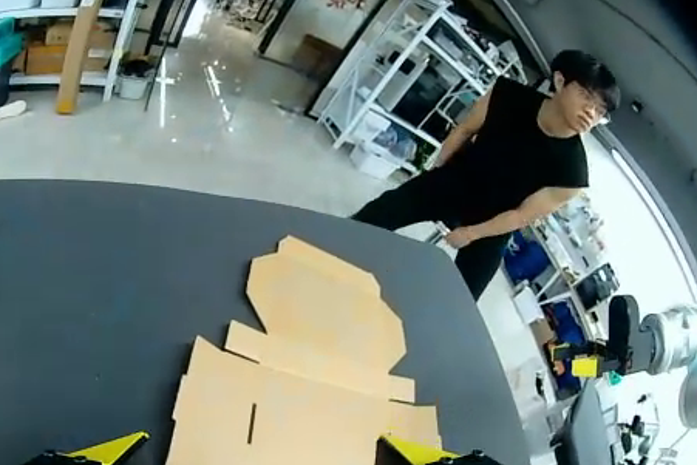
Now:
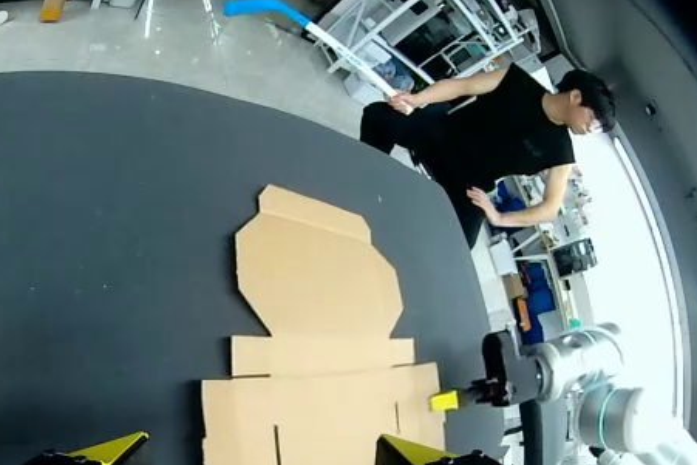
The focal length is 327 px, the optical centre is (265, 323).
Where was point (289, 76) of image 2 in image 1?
[298, 157]
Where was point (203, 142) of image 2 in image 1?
[191, 243]
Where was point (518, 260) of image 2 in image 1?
[543, 304]
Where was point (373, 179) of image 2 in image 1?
[366, 257]
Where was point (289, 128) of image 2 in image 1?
[277, 219]
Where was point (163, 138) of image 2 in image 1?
[153, 242]
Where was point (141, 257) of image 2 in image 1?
[133, 353]
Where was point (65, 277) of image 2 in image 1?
[67, 370]
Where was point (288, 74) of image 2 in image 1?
[296, 155]
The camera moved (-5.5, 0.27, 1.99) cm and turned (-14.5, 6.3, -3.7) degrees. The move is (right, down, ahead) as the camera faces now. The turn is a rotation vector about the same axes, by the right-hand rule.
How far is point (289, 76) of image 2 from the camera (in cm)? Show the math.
Match in image 1: (298, 157)
Lens distortion: too large to triangulate
Depth by eye ≈ 185.0 cm
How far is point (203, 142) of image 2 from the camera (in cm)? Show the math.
Match in image 1: (191, 243)
Lens distortion: too large to triangulate
Depth by eye ≈ 33.3 cm
